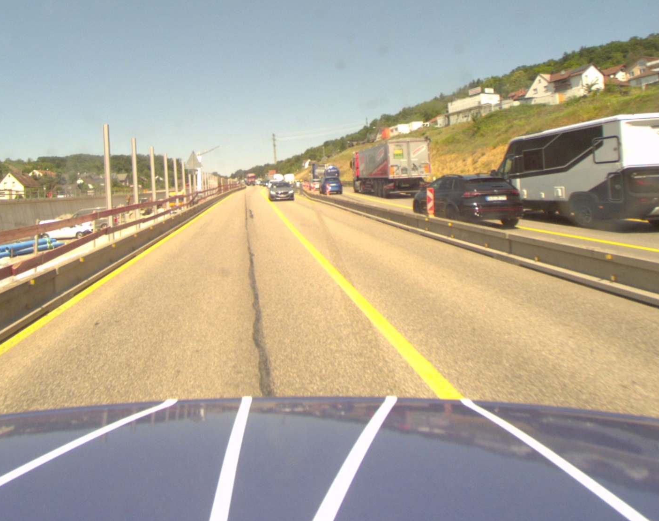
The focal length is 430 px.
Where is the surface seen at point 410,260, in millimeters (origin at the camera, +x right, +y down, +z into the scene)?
(1457, -55, 8931)

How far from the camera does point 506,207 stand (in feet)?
36.1

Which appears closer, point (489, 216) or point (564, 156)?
point (489, 216)

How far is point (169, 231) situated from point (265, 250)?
4.44 m

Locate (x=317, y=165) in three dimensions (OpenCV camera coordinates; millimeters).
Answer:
(-2469, -15965, 71864)

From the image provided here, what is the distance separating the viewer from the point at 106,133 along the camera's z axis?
1752 centimetres

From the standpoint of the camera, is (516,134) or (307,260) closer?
(307,260)

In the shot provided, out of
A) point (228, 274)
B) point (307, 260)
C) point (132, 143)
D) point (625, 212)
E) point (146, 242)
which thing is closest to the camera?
point (228, 274)

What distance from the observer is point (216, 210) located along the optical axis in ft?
76.7

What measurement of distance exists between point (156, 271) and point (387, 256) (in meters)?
4.72

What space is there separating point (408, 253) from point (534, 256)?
8.96ft

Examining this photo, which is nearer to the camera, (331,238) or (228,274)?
(228,274)

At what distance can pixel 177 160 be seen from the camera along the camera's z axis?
121 ft

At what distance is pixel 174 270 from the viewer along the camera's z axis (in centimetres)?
800

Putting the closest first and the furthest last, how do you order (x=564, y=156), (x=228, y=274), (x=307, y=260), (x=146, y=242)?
(x=228, y=274), (x=307, y=260), (x=146, y=242), (x=564, y=156)

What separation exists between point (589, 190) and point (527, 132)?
87.3ft

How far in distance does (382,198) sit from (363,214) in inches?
482

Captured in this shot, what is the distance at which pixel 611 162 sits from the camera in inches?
439

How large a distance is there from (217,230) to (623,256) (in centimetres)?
1048

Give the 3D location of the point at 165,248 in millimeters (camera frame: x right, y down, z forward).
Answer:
(-4315, -267, 10649)

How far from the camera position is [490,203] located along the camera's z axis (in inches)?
431

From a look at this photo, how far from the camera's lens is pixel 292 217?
60.1 ft

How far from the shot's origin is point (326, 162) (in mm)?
60640
